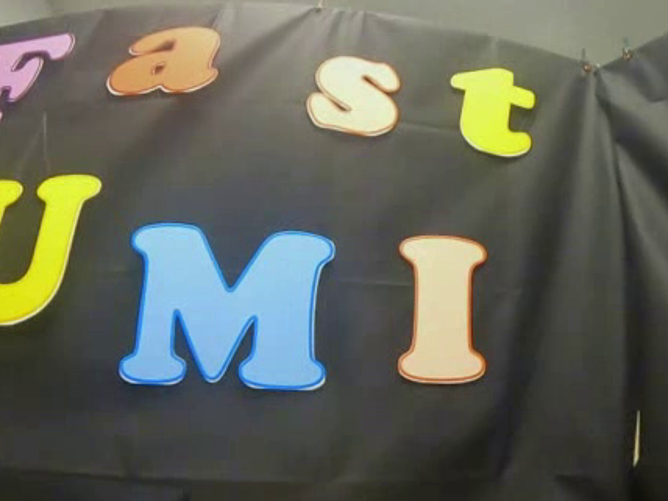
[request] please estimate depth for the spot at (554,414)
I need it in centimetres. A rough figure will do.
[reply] 79 cm
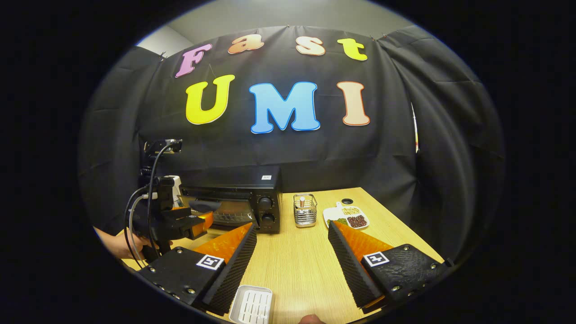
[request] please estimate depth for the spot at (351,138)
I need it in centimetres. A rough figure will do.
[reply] 70 cm
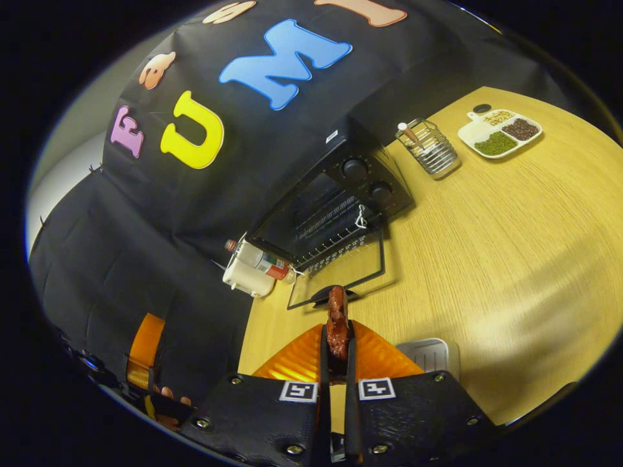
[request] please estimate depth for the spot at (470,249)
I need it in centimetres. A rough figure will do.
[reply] 21 cm
